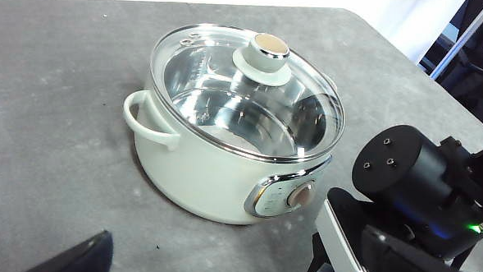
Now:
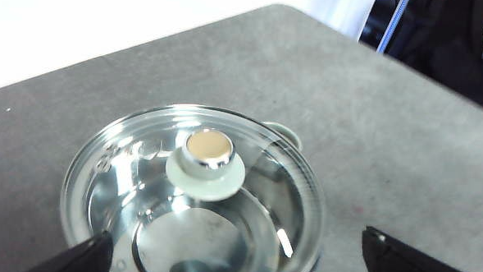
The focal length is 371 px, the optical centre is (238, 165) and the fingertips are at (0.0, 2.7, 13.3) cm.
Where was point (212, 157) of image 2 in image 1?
[270, 50]
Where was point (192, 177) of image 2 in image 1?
[251, 65]
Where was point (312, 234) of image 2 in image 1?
[328, 141]
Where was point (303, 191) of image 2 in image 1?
[328, 118]
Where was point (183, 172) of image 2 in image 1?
[245, 61]
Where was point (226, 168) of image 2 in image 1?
[278, 65]
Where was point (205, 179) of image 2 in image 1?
[260, 69]
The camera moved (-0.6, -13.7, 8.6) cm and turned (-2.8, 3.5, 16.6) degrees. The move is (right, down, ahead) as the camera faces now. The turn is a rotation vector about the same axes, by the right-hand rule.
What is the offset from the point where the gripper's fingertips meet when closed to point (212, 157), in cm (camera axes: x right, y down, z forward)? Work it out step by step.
In image 1: (270, 50)
Lens distortion: small
Without the rotation = (270, 50) rotated by (2.8, -3.5, -16.6) degrees = (211, 29)
Parallax in y = 29 - 157 = -128 px
Pixels from centre = 29 - 165 = -136 px
Depth = (focal length · move down - pixels from centre · move ahead) / parallax = (371 · (-13.7) - (-136) · 8.6) / (-128) = (-5082.7 - (-1169.6)) / (-128) = -3913.1 / (-128) = 30.6 cm
Right of the camera = (x - centre x) · depth / focal length = (212 - 238) · 30.6 / 371 = -2.1 cm
Down from the camera = (y - centre y) · depth / focal length = (157 - 165) · 30.6 / 371 = -0.7 cm
From the fingertips = (right, down, depth) - fingertips = (-2.1, -0.7, 30.6) - (0.0, 2.7, 13.3) = (-2.1, -3.4, 17.3) cm
Between the fingers? no
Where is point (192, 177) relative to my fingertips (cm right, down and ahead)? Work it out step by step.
In image 1: (251, 65)
Lens distortion: small
Without the rotation = (251, 65) rotated by (2.8, -3.5, -16.6) degrees = (196, 49)
Parallax in y = 49 - 177 = -128 px
Pixels from centre = 49 - 165 = -116 px
Depth = (focal length · move down - pixels from centre · move ahead) / parallax = (371 · (-13.7) - (-116) · 8.6) / (-128) = (-5082.7 - (-997.6)) / (-128) = -4085.1 / (-128) = 31.9 cm
Right of the camera = (x - centre x) · depth / focal length = (192 - 238) · 31.9 / 371 = -4.0 cm
Down from the camera = (y - centre y) · depth / focal length = (177 - 165) · 31.9 / 371 = 1.0 cm
From the fingertips = (right, down, depth) - fingertips = (-4.0, 1.0, 31.9) - (0.0, 2.7, 13.3) = (-4.0, -1.7, 18.6) cm
Between the fingers? no
